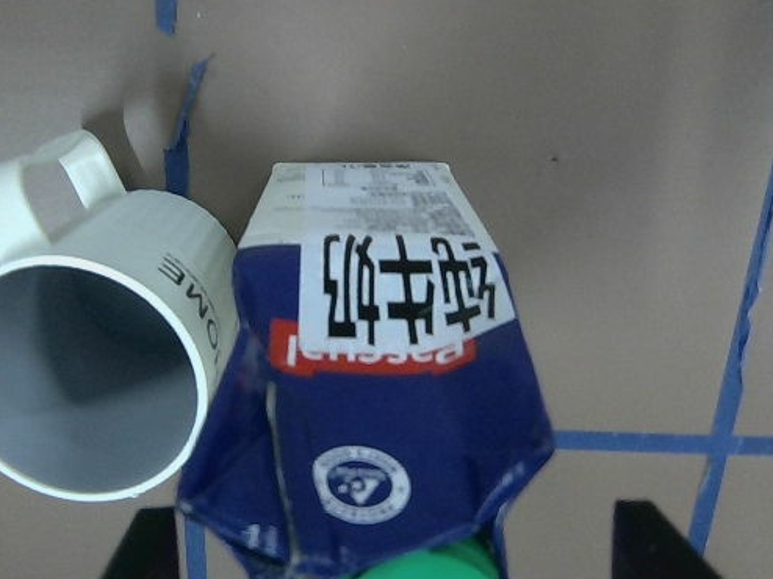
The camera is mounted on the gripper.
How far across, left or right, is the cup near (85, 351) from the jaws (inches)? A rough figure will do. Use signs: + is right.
-4
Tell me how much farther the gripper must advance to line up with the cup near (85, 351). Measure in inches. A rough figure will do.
5
